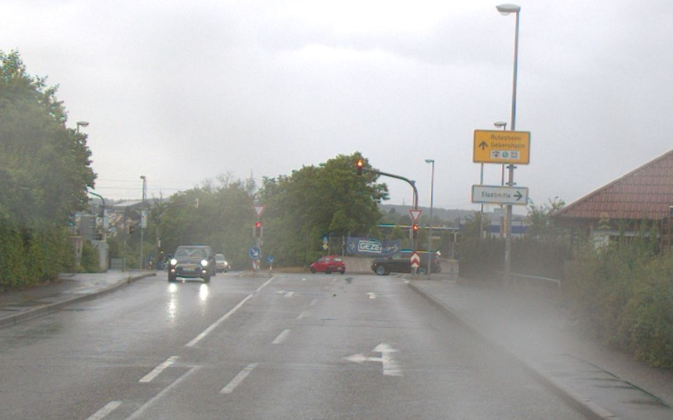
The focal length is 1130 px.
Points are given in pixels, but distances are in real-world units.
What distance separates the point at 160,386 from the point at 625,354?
255 inches

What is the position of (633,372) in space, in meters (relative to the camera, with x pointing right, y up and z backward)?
(3.35, -1.74, -12.53)

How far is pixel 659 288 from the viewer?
13.4 meters

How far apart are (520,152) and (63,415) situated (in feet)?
76.5

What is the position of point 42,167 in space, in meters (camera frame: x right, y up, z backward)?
(-7.89, 1.08, -30.73)

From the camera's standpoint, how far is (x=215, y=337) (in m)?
17.9

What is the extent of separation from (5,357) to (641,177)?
27.6 meters

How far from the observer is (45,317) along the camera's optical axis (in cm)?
2242

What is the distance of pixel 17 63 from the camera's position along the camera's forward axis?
53606 mm

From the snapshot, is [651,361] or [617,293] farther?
[617,293]

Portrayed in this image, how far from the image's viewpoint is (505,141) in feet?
104

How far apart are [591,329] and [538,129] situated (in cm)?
1384

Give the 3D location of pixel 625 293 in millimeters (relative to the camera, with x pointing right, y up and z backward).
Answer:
(4121, -1141, -15891)

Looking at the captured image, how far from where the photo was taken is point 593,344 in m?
16.2

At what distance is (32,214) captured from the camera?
101ft

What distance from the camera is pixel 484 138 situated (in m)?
31.6

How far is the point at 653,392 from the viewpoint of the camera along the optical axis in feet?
35.7

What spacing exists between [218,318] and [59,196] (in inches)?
547

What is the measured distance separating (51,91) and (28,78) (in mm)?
3011
